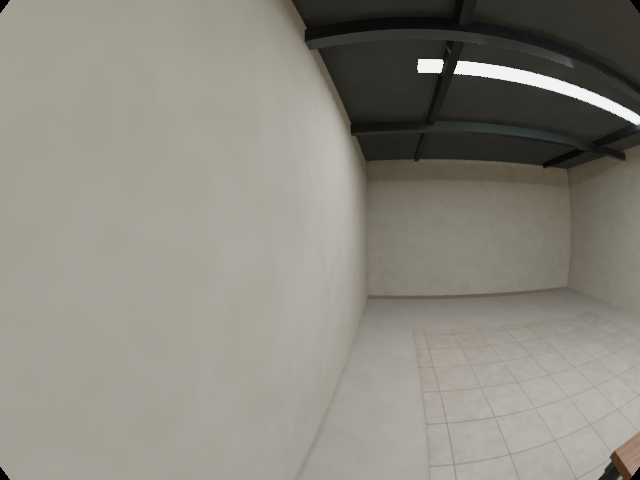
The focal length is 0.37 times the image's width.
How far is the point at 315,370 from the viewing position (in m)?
1.58

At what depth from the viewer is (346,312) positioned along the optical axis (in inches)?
110.76

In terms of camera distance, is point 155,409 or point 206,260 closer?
point 155,409

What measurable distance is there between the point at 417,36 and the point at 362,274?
3985 millimetres

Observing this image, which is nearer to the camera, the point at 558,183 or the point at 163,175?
the point at 163,175

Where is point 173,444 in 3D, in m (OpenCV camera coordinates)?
(-0.393, 0.549, 0.375)

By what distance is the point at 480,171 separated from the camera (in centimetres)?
489.8

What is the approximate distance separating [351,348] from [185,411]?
10.070 feet

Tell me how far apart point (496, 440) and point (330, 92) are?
144.04 inches

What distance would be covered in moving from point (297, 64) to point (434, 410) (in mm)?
3095

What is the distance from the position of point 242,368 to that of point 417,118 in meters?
3.81

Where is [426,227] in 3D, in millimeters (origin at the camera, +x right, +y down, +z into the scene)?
(2624, -308, 5418)

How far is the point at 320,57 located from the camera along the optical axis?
1797 mm

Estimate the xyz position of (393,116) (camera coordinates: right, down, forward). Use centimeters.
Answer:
(112.0, -188.1, 314.5)

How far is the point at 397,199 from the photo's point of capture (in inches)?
219.82

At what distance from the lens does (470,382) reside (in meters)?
1.95

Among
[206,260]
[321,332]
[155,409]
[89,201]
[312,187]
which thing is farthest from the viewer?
[321,332]

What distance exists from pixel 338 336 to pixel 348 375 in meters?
0.63

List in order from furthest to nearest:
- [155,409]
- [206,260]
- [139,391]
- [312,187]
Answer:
[312,187] > [206,260] > [155,409] > [139,391]

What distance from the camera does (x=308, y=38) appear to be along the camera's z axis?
1.36m

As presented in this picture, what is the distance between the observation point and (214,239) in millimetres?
658

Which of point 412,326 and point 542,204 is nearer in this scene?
point 412,326

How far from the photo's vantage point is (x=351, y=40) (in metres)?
1.35
